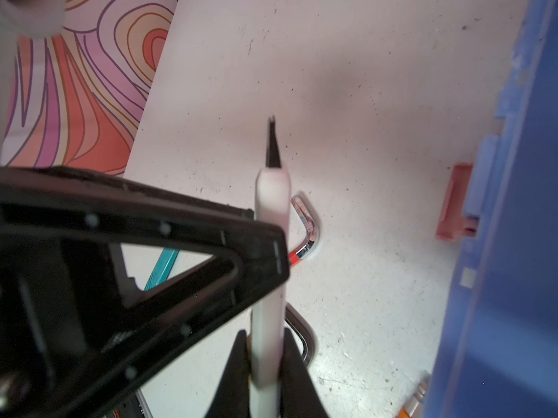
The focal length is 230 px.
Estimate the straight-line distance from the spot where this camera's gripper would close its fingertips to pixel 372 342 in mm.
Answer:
123

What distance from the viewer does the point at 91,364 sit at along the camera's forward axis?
0.06 m

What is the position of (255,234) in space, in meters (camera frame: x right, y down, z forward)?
(-0.007, 0.007, 0.063)

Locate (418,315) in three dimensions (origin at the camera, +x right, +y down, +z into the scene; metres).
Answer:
(0.094, 0.068, 0.167)

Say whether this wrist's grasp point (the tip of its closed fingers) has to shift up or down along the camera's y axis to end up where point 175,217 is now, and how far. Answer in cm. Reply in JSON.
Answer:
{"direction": "up", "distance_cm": 4.8}

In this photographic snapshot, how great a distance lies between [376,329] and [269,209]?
6.20 inches

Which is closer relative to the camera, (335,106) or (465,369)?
(465,369)

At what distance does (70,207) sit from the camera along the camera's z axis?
0.05m

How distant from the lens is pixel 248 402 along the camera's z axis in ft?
0.21

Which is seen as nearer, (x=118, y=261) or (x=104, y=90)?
(x=118, y=261)

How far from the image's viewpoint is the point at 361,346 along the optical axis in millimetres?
183

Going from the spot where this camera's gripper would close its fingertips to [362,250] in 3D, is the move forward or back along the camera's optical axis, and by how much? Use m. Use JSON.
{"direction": "forward", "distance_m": 0.102}

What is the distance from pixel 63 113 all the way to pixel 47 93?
0.04m

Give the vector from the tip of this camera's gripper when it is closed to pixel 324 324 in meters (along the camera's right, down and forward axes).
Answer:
(0.046, 0.041, 0.108)

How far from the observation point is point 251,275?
6.5 centimetres

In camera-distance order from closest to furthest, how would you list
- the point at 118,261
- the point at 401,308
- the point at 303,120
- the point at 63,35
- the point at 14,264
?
1. the point at 14,264
2. the point at 118,261
3. the point at 401,308
4. the point at 303,120
5. the point at 63,35

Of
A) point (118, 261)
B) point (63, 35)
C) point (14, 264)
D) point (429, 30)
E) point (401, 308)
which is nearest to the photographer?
point (14, 264)

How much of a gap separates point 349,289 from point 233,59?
33.3cm

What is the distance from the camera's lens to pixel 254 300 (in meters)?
0.07

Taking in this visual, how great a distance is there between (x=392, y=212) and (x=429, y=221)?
2.4 centimetres

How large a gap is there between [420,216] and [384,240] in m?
0.03

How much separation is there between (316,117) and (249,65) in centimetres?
14.8

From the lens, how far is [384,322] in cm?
17.7

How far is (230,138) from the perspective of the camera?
1.036 ft

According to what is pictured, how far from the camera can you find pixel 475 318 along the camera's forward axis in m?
0.10

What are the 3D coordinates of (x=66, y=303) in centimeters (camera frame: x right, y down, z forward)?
(-5.6, 2.3, 5.7)
